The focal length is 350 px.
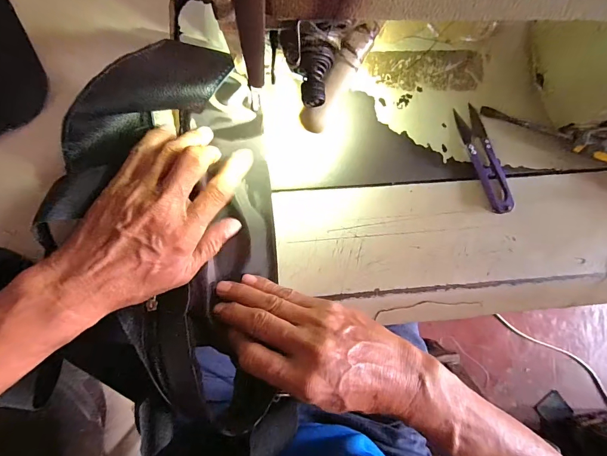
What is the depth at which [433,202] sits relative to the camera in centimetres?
30.9

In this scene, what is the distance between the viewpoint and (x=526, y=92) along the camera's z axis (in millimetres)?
323

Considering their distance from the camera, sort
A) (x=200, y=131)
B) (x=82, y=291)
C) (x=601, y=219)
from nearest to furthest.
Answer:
(x=82, y=291) → (x=200, y=131) → (x=601, y=219)

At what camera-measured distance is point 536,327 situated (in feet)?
3.569

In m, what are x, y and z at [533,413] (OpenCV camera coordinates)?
(0.712, 0.573, 1.071)

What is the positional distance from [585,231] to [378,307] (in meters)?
0.208

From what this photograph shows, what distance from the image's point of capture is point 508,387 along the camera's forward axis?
107.5 cm

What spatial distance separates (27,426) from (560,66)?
92.9 cm

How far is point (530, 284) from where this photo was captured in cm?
31.4

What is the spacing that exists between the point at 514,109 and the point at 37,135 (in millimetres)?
410

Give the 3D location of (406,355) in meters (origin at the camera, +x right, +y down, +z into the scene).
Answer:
(0.076, 0.094, 0.258)

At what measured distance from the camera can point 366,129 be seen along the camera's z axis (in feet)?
1.025

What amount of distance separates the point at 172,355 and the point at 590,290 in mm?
382

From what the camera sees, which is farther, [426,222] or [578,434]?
[578,434]

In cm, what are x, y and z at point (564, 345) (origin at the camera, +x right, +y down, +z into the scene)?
(82.2, 36.9, 108.6)

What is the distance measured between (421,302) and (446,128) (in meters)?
0.159

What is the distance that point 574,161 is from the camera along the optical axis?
12.29 inches

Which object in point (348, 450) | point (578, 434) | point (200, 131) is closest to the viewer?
point (200, 131)

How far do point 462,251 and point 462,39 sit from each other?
19.7 centimetres

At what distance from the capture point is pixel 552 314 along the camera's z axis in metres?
1.088

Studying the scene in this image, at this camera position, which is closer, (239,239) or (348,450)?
(239,239)

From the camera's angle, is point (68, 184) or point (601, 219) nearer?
point (68, 184)

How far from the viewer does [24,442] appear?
630mm
